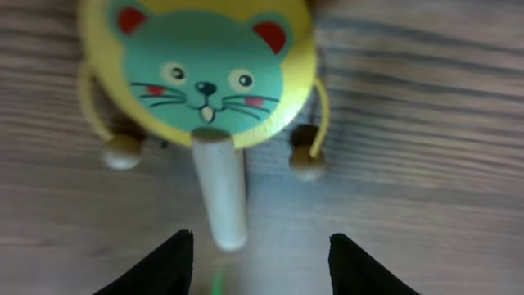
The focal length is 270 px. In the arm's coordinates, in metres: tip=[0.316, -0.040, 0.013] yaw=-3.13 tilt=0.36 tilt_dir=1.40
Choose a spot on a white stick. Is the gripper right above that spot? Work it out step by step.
White stick: pixel (219, 162)
Going straight down, the gripper lands at: (265, 188)
Offset right in the picture ≈ -0.014 m
Offset up in the picture ≈ 0.032 m
Picture right, in the arm's axes = (cos(yaw), sin(yaw)) = (cos(-3.13), sin(-3.13)) = (-1.000, -0.012)
Picture up, in the arm's axes = (-sin(yaw), cos(yaw)) = (0.012, -1.000)
Move = offset right × picture right + offset up × picture up = -0.014 × (-1.000, -0.012) + 0.032 × (0.012, -1.000) = (0.014, -0.032) m
Goal = tip + move = (0.316, -0.040) + (0.014, -0.032) = (0.330, -0.072) m
Length of the move = √(0.014² + (-0.032)²) = 0.035 m
Lined up (within 0.02 m)? 0.035 ≥ 0.02, so no
